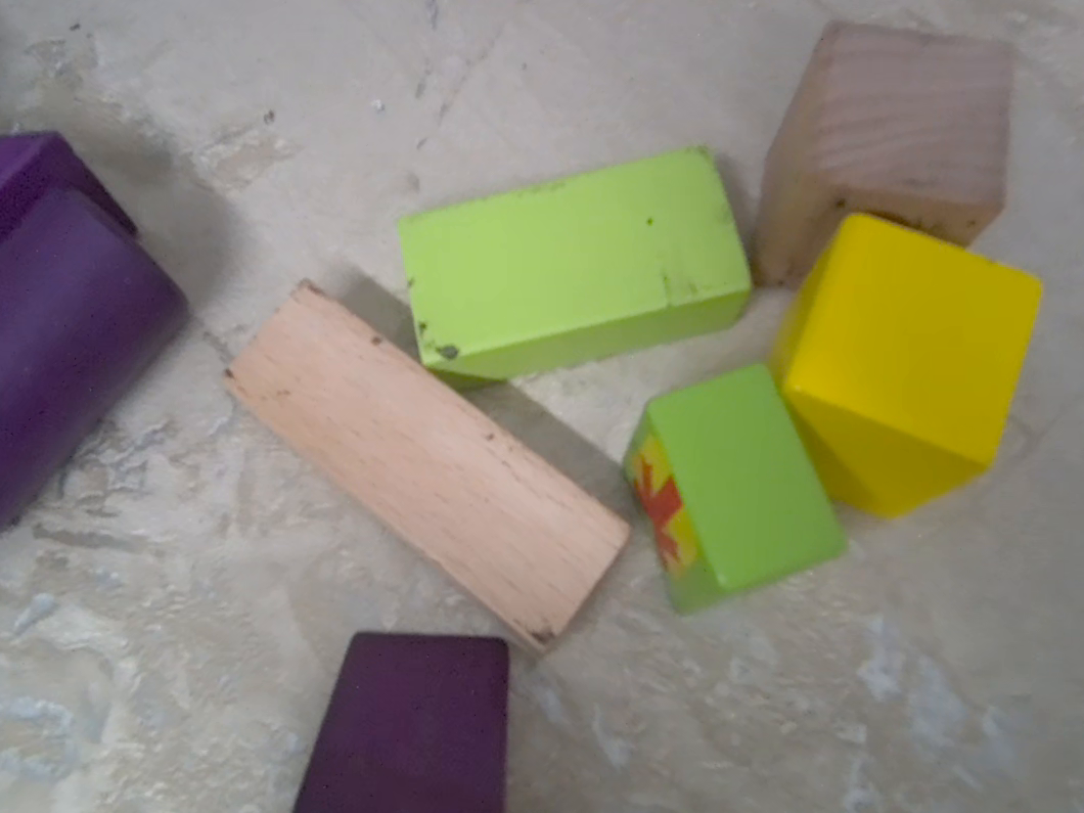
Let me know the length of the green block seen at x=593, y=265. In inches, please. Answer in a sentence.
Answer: End to end, the green block seen at x=593, y=265 spans about 2.3 in.
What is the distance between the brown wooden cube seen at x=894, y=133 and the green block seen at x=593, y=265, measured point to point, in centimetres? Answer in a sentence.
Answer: The distance of the brown wooden cube seen at x=894, y=133 from the green block seen at x=593, y=265 is about 5.0 cm.
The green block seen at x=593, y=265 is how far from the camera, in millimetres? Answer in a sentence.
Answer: The green block seen at x=593, y=265 lies at roughly 124 mm from the camera.
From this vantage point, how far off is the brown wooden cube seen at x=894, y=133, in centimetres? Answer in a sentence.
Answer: The brown wooden cube seen at x=894, y=133 lies at roughly 10.9 cm from the camera.
